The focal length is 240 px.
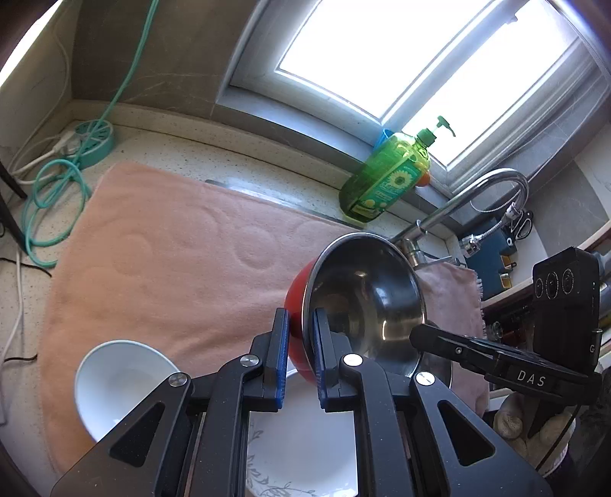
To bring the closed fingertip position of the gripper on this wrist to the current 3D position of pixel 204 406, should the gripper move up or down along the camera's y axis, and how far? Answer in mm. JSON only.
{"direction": "down", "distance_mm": 18}

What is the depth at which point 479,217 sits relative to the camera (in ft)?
1.996

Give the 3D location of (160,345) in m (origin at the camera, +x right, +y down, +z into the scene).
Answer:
(-0.144, 0.093, 0.197)

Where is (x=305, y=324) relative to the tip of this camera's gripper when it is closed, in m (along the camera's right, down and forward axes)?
(0.002, -0.001, -0.021)

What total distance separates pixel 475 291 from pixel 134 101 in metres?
0.960

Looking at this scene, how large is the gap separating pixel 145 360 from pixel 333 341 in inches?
6.36

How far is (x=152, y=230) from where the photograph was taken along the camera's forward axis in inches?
9.63

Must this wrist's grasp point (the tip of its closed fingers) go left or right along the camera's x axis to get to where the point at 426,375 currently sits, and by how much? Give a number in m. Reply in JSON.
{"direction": "right", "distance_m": 0.044}

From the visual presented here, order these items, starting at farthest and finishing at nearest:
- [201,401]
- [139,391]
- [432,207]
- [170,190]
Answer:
[432,207], [170,190], [139,391], [201,401]

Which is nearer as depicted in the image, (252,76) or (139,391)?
(139,391)

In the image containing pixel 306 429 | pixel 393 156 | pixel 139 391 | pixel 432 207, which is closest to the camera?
pixel 139 391

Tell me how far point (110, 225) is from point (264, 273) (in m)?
0.210

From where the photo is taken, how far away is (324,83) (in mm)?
439

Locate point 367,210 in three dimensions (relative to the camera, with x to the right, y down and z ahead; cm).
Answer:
(13.5, -9.1, 46.6)

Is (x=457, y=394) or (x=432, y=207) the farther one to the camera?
(x=432, y=207)

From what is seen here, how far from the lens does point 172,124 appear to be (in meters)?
0.347

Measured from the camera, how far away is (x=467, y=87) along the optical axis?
15.62 inches

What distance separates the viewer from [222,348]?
0.750ft

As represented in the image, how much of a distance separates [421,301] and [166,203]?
310 millimetres

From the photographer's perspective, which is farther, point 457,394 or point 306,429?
point 457,394

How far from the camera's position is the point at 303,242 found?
351 mm

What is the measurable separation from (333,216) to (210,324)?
325 mm

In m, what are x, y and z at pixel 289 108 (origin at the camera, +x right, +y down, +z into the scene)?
(-0.026, -0.320, 0.445)

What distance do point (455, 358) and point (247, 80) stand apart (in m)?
0.562

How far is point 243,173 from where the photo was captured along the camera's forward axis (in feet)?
1.339

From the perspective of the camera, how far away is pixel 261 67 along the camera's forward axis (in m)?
0.372

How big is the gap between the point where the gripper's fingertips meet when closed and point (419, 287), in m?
0.100
